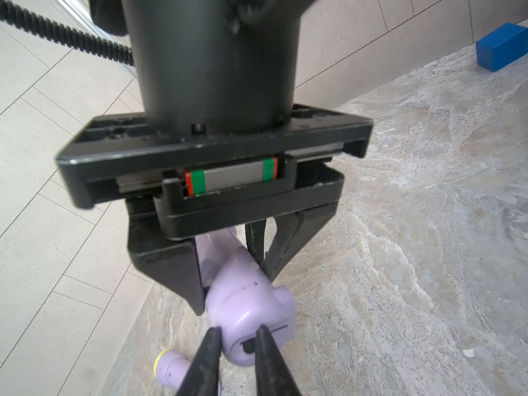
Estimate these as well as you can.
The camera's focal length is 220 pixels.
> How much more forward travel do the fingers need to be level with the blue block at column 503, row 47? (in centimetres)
23.7 cm.
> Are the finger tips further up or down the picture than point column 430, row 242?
Down.
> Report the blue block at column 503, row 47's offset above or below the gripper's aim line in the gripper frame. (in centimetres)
Up: 12.6 cm.
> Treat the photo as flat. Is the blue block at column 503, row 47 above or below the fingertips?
Above.
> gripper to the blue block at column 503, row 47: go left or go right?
Right.
